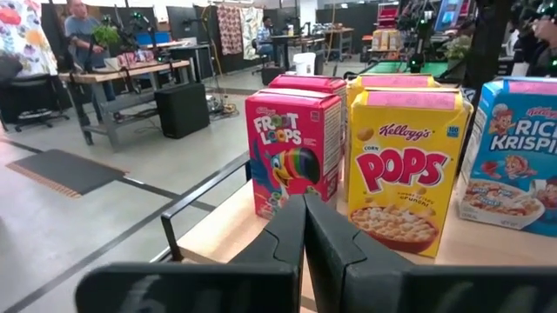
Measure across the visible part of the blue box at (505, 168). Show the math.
True size ≈ 13.1 cm
Opposite edges: (505, 77), (505, 227)
Size in pixels = 227 - 77 = 150 px
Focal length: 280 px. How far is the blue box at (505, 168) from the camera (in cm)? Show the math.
Depth = focal length · true size / size in pixels = 280 · 13.1 / 150 = 24.5 cm
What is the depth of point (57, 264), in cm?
170.0
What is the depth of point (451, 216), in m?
0.270
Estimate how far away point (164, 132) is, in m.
3.630
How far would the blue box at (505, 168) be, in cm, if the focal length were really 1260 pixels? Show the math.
Depth = focal length · true size / size in pixels = 1260 · 13.1 / 150 = 110.0 cm
